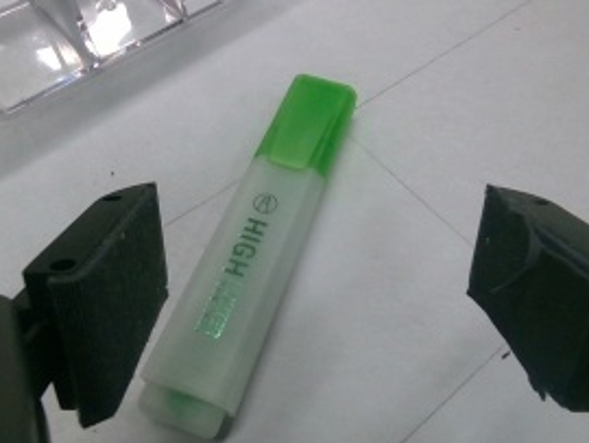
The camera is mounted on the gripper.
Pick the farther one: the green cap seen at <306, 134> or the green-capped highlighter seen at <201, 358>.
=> The green cap, I'd say.
